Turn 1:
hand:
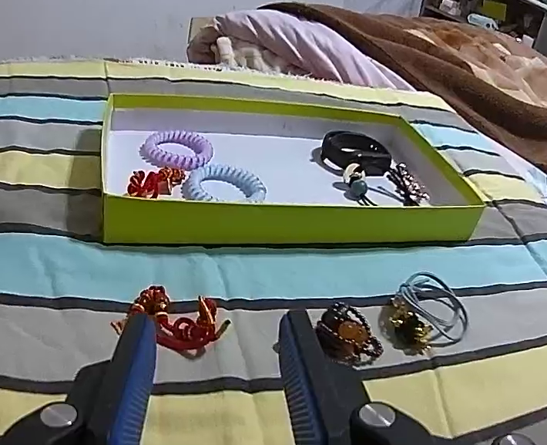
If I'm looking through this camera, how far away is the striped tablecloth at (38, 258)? About 246 millimeters.
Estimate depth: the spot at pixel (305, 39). That's 771 millimeters.
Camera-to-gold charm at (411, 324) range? The camera is 266 millimeters from the gold charm at (411, 324).
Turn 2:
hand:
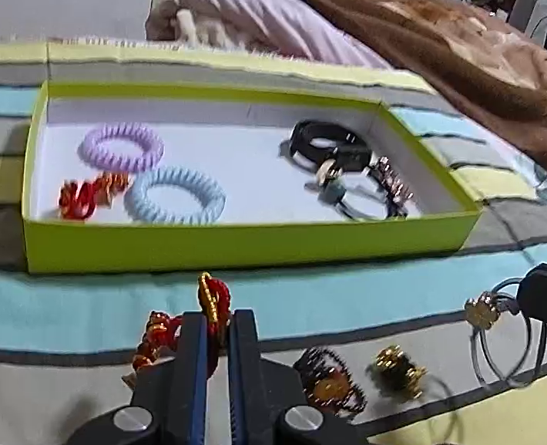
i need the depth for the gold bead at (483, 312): Roughly 194 millimeters from the viewpoint.
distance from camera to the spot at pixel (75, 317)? I'd estimate 202 millimeters.
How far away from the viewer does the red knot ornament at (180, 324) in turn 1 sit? Roughly 231 millimeters.
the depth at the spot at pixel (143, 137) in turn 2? 315 millimeters or so.
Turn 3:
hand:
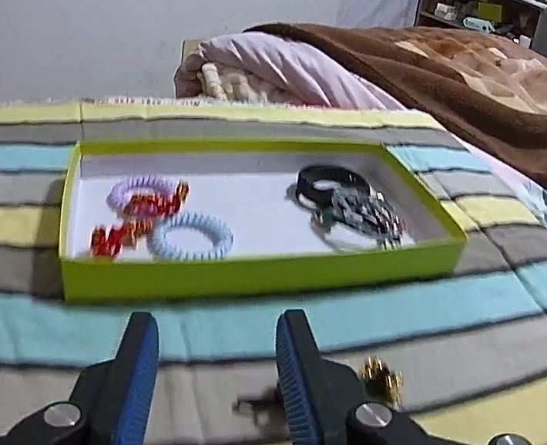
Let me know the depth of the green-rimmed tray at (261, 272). Roughly 288 millimeters from the viewpoint.
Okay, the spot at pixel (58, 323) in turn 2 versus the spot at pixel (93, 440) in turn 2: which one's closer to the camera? Going with the spot at pixel (93, 440) in turn 2.
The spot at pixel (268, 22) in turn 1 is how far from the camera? About 801 millimeters from the camera.
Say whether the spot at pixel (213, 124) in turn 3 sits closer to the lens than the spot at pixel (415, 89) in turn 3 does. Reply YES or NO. YES
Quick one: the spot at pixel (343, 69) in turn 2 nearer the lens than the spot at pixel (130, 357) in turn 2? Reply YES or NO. NO
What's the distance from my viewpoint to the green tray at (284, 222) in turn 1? Maybe 296 millimeters.
